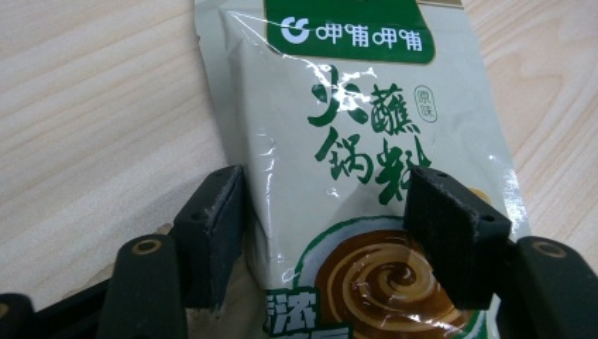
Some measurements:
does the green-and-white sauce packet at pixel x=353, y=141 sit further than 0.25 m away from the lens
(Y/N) N
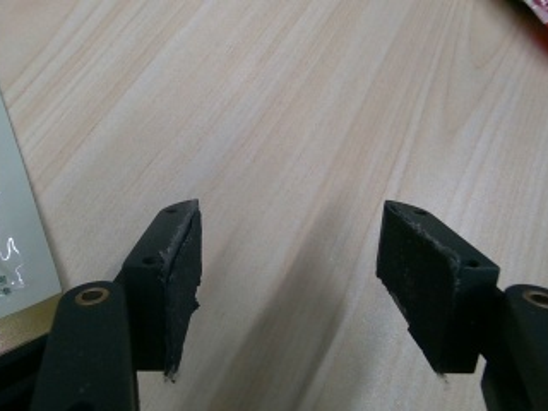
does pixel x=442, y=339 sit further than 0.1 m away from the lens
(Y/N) N
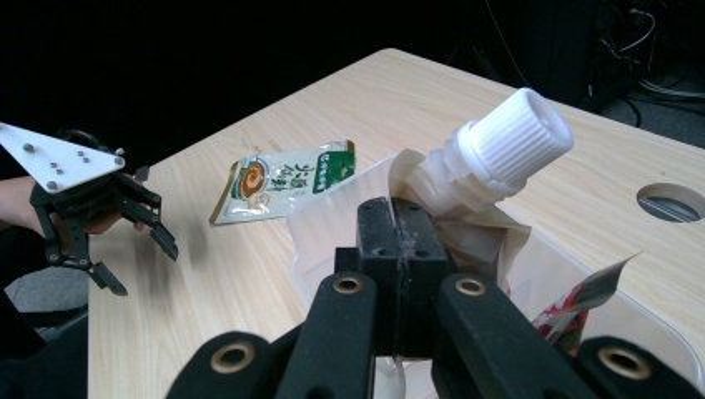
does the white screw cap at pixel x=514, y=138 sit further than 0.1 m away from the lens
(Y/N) N
